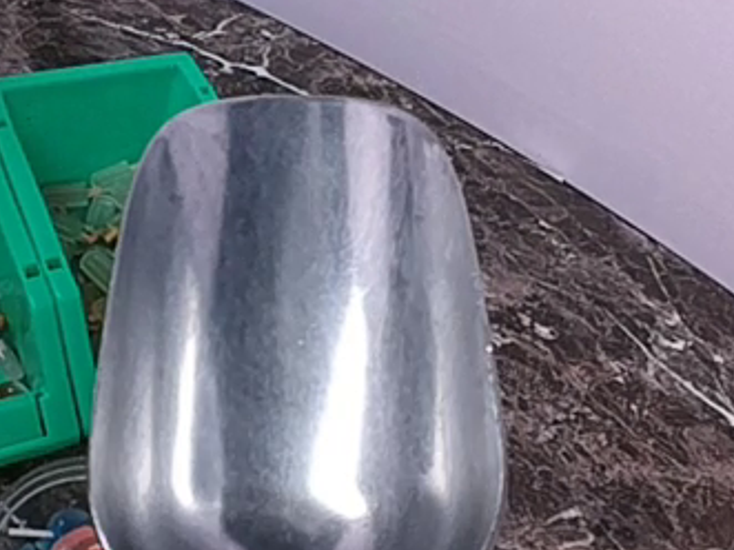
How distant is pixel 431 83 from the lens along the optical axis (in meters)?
0.654

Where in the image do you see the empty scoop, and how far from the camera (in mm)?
(300, 382), 112 mm

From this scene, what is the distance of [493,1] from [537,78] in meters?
0.072

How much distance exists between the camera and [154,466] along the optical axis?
9.9 cm

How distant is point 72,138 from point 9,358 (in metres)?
0.137

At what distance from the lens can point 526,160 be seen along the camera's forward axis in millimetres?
610

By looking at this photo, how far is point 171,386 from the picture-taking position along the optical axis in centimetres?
10.7

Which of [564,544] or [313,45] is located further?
[313,45]

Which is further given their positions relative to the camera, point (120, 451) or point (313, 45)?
point (313, 45)

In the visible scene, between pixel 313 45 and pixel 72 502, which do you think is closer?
pixel 72 502

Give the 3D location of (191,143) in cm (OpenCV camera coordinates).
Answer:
(-3.0, -2.3, 12.8)

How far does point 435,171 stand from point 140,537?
0.078 meters

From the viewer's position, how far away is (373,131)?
135 mm

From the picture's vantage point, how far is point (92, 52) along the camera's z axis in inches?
22.24

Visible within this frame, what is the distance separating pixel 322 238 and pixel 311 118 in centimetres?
2.5

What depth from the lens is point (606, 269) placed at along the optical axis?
53.6 cm

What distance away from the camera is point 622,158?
592mm

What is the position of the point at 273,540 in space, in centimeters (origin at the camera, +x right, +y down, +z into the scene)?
(-1.2, 3.6, 9.9)
